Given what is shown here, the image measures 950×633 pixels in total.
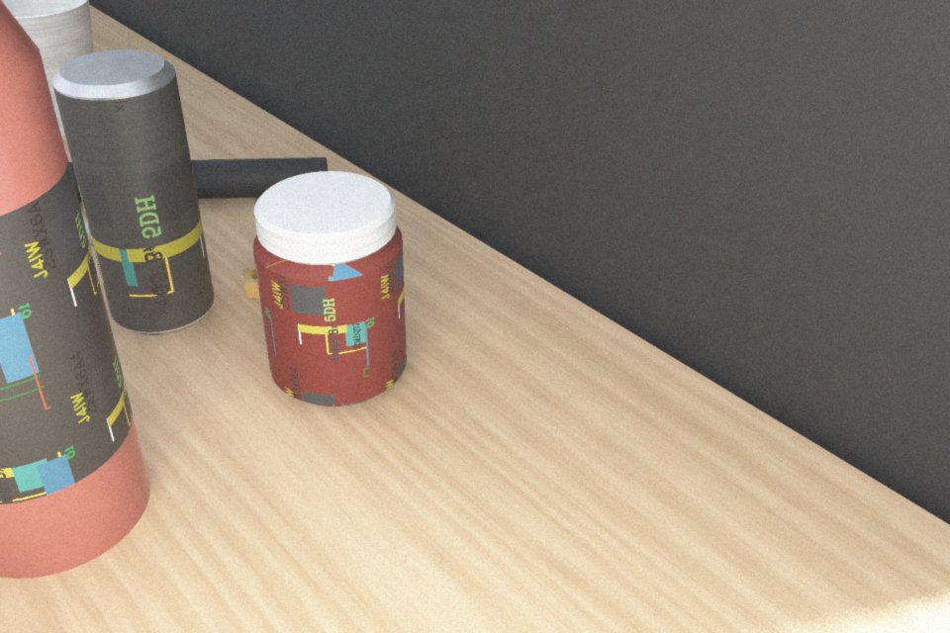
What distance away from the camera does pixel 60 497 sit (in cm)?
34.4

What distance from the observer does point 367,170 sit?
0.67 metres

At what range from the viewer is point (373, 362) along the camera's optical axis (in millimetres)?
429

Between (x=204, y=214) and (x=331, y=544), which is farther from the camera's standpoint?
(x=204, y=214)

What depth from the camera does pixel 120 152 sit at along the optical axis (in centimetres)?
42.3

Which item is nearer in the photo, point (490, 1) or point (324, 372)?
point (324, 372)

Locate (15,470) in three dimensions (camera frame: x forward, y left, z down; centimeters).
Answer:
(32.9, 16.0, 5.4)

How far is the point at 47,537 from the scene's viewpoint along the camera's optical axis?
35.1cm

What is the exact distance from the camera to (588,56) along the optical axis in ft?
1.52

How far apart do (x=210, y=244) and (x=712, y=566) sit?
1.126 ft

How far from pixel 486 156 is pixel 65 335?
295mm

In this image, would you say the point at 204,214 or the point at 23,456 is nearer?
the point at 23,456

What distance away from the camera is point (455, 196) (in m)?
0.59

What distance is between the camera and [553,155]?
1.675 feet

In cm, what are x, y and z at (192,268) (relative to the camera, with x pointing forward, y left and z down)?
(47.4, 14.1, -2.4)

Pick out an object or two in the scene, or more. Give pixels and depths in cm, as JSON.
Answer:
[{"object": "can", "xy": [137, 187], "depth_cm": 43.4}]

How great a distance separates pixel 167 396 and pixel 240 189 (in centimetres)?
18.6

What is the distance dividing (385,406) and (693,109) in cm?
19.6
